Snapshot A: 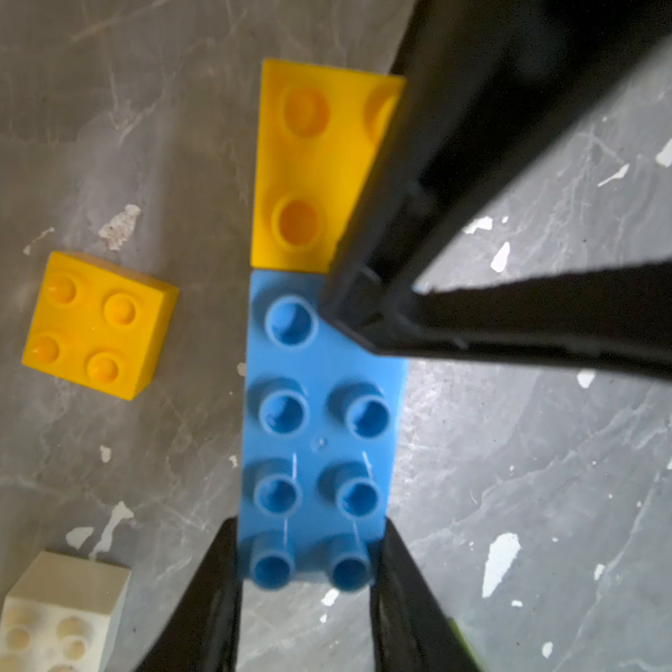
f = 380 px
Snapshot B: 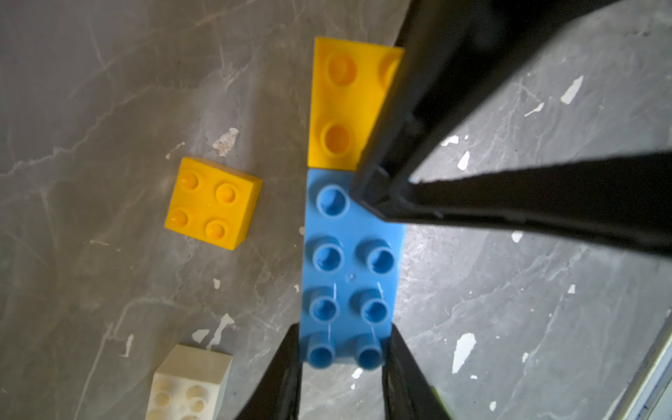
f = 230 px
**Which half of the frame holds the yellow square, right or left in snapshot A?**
left

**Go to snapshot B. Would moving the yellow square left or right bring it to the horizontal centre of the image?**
right

